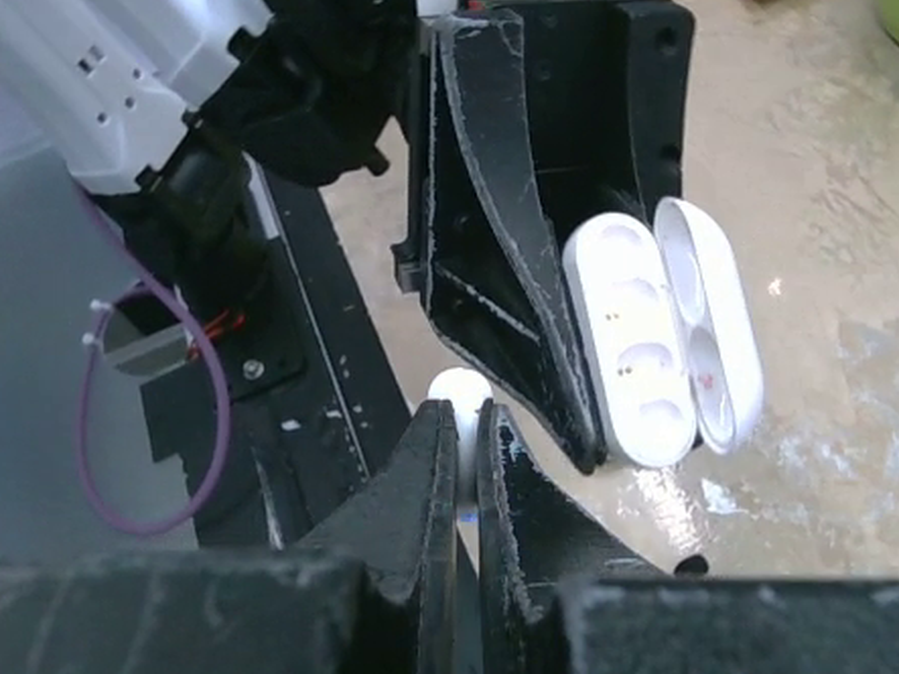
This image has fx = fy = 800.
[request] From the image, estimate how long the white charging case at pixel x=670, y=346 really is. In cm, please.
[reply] 6 centimeters end to end.
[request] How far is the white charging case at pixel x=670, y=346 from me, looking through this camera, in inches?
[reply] About 8 inches.
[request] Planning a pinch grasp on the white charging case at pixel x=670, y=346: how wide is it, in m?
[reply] Around 0.04 meters, I'd say.
